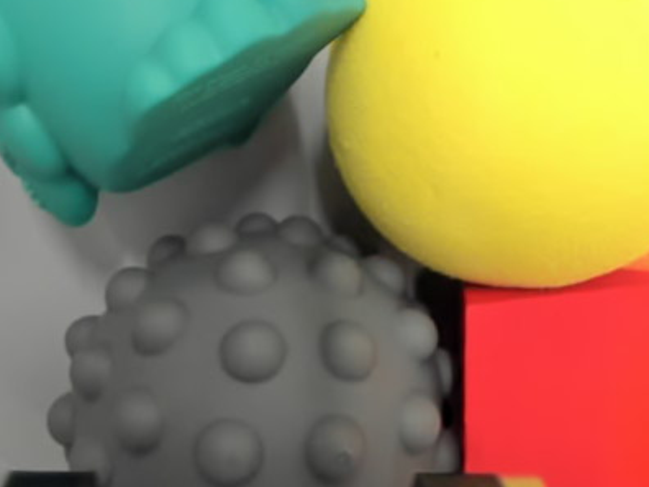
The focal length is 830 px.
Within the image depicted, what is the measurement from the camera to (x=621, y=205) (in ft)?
0.383

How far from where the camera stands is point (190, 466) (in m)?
0.112

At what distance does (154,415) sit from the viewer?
0.114 metres

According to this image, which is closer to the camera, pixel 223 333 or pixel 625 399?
pixel 223 333

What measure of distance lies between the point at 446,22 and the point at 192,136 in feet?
0.140

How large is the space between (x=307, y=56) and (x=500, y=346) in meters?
0.053

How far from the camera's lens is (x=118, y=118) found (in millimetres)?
108

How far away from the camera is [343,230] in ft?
0.544

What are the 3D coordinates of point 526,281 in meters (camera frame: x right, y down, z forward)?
(0.031, 0.006, 0.129)

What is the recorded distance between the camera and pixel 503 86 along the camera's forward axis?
0.110 meters

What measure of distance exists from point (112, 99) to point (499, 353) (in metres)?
0.069

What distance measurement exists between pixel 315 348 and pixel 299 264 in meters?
0.014

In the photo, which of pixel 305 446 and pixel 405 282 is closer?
pixel 305 446

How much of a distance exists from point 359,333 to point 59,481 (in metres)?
0.045

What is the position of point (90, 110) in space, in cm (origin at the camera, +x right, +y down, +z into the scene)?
(-3.1, -1.8, 11.1)

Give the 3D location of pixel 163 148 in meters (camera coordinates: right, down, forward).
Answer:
(-0.024, -0.014, 0.125)

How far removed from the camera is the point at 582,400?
13.6 centimetres

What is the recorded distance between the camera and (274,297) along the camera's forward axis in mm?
120

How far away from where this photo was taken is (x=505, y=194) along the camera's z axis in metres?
0.115

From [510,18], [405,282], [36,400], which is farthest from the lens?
[36,400]

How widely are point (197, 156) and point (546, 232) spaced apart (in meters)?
0.062

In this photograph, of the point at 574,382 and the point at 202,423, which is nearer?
the point at 202,423

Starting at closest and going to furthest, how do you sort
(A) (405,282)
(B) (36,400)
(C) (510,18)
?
(C) (510,18), (A) (405,282), (B) (36,400)
